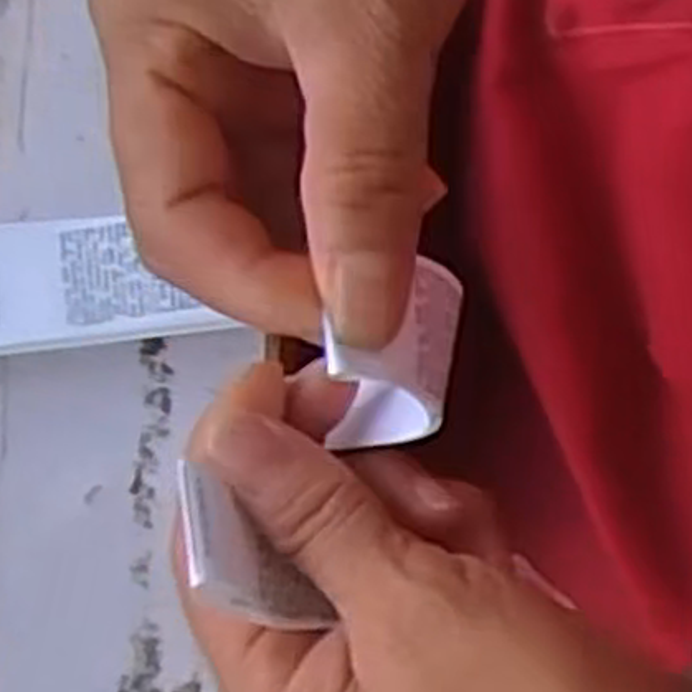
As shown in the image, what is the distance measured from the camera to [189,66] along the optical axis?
0.223 m

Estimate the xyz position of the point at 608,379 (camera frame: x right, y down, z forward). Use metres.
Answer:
(0.083, 0.011, 0.373)

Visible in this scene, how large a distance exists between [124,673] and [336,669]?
10.7 centimetres

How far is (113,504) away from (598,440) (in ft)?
0.477

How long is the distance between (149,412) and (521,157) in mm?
142

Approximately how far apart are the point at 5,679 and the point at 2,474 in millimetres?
55

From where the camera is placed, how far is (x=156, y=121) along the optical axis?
0.729 ft

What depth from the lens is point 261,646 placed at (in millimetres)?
257

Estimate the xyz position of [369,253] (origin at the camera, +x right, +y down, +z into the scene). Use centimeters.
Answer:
(0.4, -1.7, 21.5)

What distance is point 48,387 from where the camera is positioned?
351 mm

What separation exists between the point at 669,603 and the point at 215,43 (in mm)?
225

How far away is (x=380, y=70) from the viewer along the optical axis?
0.689 feet

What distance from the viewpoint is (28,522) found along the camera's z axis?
34.7 cm

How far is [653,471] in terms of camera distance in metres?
0.371

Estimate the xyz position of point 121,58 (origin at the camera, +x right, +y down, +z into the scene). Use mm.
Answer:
(-41, -54, 224)

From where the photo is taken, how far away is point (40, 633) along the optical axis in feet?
1.126

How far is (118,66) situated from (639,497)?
22.0 centimetres

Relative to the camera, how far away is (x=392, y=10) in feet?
0.686
